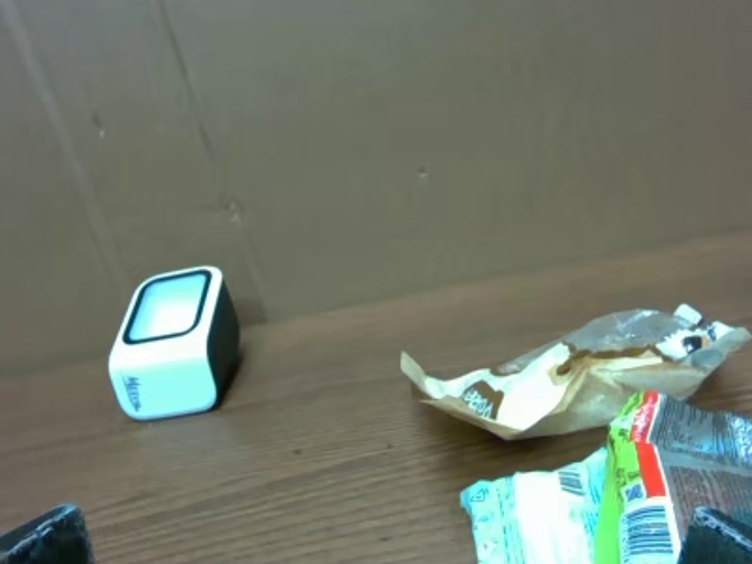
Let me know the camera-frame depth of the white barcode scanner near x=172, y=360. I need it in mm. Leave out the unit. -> 501
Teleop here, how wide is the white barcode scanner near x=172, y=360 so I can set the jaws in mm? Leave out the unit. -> 112
